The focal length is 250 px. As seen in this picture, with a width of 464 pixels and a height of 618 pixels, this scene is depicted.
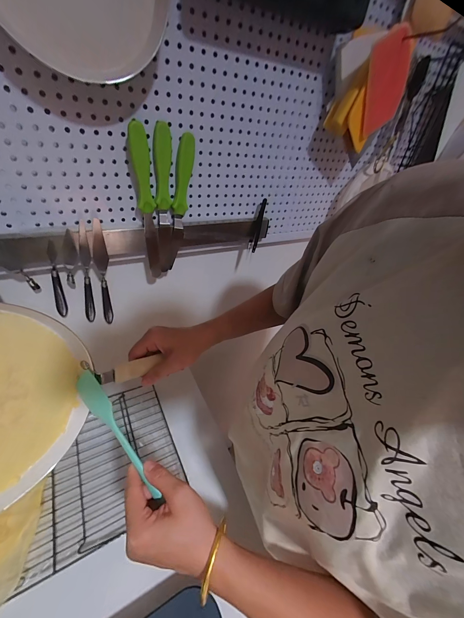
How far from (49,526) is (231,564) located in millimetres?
323

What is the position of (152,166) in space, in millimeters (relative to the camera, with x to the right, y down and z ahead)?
(-120, -214, 380)

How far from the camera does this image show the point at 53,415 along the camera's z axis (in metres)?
0.29

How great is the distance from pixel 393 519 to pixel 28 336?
13.70 inches

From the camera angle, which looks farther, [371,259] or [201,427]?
[201,427]

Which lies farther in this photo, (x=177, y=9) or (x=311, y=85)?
(x=311, y=85)

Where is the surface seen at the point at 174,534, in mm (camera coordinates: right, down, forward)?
(-53, 210, 235)

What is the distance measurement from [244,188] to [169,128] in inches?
6.26

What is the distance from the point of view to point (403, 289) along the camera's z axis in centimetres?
19.1

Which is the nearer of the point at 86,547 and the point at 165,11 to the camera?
the point at 165,11

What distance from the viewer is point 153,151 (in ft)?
1.21

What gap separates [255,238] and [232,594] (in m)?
0.50

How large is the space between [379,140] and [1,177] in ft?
2.22

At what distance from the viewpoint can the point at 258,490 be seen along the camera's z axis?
35.4cm

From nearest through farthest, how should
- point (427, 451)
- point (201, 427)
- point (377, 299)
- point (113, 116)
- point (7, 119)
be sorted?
1. point (427, 451)
2. point (377, 299)
3. point (7, 119)
4. point (113, 116)
5. point (201, 427)

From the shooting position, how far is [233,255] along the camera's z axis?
56.9cm

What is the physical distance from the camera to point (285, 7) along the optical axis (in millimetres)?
328

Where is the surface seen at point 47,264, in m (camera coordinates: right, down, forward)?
(-0.277, -0.067, 0.381)

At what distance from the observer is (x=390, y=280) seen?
7.93 inches

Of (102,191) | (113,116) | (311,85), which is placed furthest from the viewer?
(311,85)

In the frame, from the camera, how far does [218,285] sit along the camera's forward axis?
616 mm

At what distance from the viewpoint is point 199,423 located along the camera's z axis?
0.56 meters

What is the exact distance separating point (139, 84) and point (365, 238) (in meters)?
0.34
